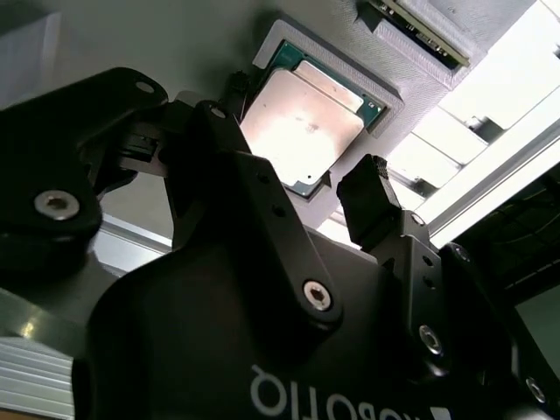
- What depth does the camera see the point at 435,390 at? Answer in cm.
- 7.6 centimetres
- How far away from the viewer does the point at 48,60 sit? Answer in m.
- 0.134 metres
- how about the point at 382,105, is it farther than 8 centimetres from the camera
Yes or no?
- yes
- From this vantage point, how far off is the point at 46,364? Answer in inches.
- 12.9 inches
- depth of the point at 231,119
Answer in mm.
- 115 millimetres
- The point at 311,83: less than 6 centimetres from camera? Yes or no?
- no
